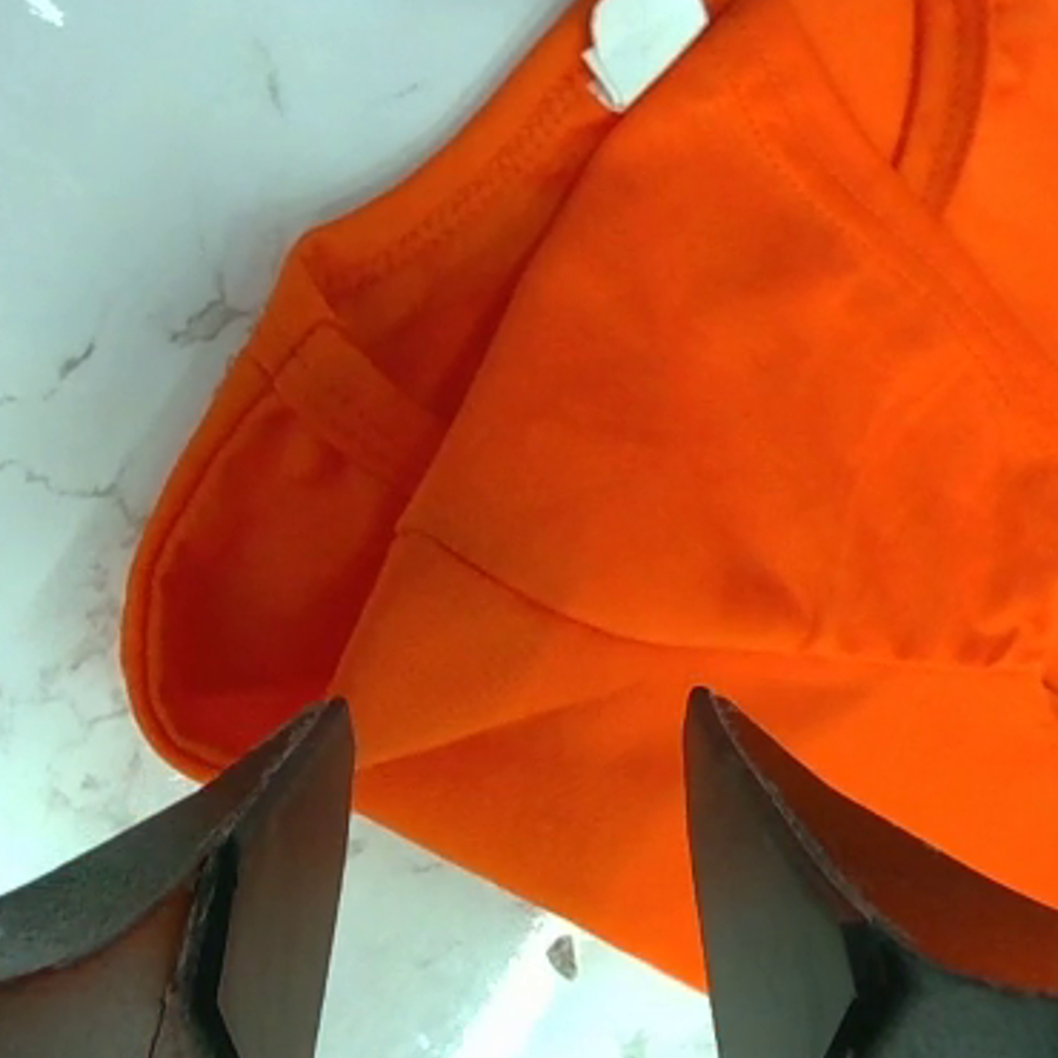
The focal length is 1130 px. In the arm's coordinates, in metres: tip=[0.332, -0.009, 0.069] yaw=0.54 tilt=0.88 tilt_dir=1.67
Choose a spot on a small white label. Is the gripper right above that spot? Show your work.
Small white label: pixel (653, 15)
Spot straight below the gripper: (397, 678)
Gap right in the image ≈ 0.051 m
Gap up in the image ≈ 0.115 m
Image right, in the arm's axes = (cos(yaw), sin(yaw)) = (cos(0.54), sin(0.54)) = (0.858, 0.514)
Image up, in the arm's axes = (-sin(yaw), cos(yaw)) = (-0.514, 0.858)
Move = gap right · image right + gap up · image up = 0.051 · (0.858, 0.514) + 0.115 · (-0.514, 0.858) = (-0.015, 0.125) m
New position = tip + move = (0.332, -0.009) + (-0.015, 0.125) = (0.317, 0.116) m
Distance to move = √((-0.015)² + 0.125²) = 0.126 m
Lined up (within 0.02 m)? 0.126 ≥ 0.02, so no
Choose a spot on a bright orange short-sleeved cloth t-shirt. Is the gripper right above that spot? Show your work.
Bright orange short-sleeved cloth t-shirt: pixel (930, 384)
Spot straight below the gripper: (397, 678)
Gap right in the image ≈ 0.128 m
Gap up in the image ≈ 0.053 m
Image right, in the arm's axes = (cos(yaw), sin(yaw)) = (cos(0.54), sin(0.54)) = (0.858, 0.514)
Image up, in the arm's axes = (-sin(yaw), cos(yaw)) = (-0.514, 0.858)
Move = gap right · image right + gap up · image up = 0.128 · (0.858, 0.514) + 0.053 · (-0.514, 0.858) = (0.083, 0.111) m
New position = tip + move = (0.332, -0.009) + (0.083, 0.111) = (0.415, 0.102) m
Distance to move = √(0.083² + 0.111²) = 0.139 m
Lined up (within 0.02 m)? 0.139 ≥ 0.02, so no
